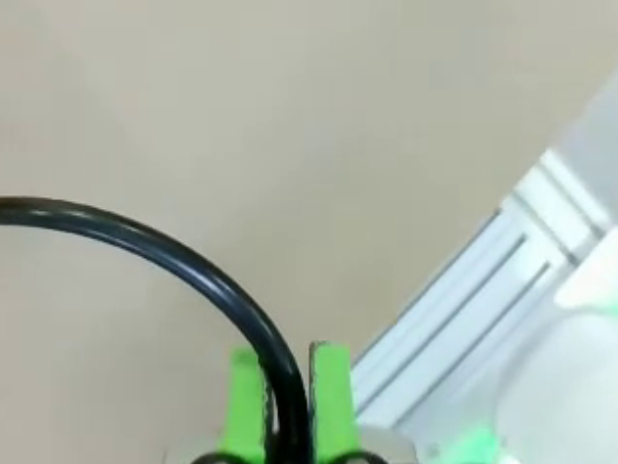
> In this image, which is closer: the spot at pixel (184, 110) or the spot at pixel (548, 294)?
the spot at pixel (184, 110)
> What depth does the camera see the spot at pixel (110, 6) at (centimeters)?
33.2 centimetres
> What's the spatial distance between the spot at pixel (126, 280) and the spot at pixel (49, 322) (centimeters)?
4.6 centimetres
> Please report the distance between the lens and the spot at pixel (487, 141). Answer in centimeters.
36.0 centimetres
